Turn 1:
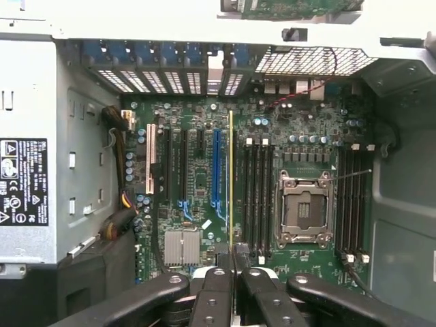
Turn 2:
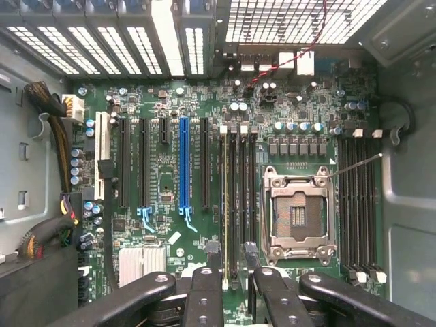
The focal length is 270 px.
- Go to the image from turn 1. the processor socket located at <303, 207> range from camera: 34.8 cm.
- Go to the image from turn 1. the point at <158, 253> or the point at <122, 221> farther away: The point at <158, 253>.
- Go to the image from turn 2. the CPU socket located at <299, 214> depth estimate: 27.8 cm.
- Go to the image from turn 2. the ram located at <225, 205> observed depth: 27.4 cm.
